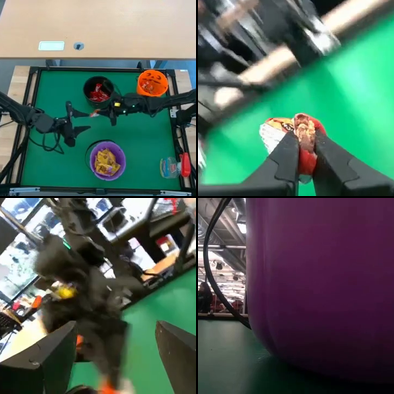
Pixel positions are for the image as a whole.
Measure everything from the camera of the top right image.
- Has the surface at (338,180) got more than 0.03 m of space between it and the camera? True or false?
- true
- Depth-wise, which is further back, the small sweet at (300,137) or the surface at (329,91)?
- the surface at (329,91)
- Find the depth of the surface at (310,111).
- 0.463 m
- How far into the scene is the surface at (376,79), counting from the camera?
- 0.423 m
- Compute the depth of the surface at (352,117) in camera coordinates.
- 0.390 m
- Determine whether the surface at (225,113) is positioned farther from the camera than the surface at (307,166). True or false?
- true
- Estimate the distance that separates the surface at (310,111) and the small sweet at (300,137).
- 0.370 m
